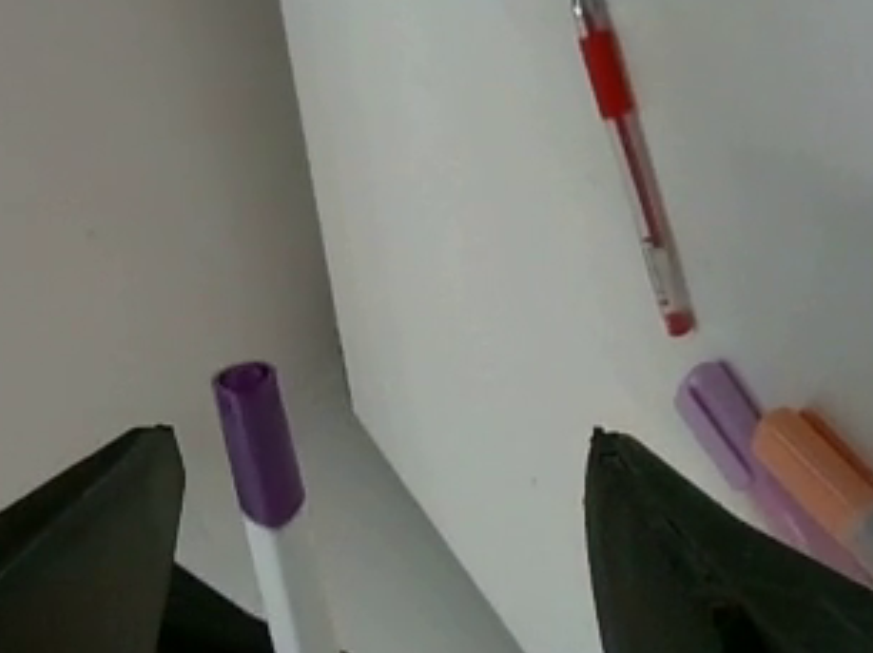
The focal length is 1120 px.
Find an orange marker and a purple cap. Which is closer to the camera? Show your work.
Orange marker: at (837, 489), depth ≈ 34.4 cm
Purple cap: at (261, 449), depth ≈ 20.4 cm
Compare the depths: 20.4 < 34.4
Answer: purple cap
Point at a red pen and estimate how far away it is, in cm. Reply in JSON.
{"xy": [634, 152], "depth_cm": 39.2}
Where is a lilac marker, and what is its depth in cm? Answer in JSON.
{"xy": [728, 420], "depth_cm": 39.2}
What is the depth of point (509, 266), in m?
0.537
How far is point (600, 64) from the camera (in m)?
0.379
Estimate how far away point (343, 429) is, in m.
1.028
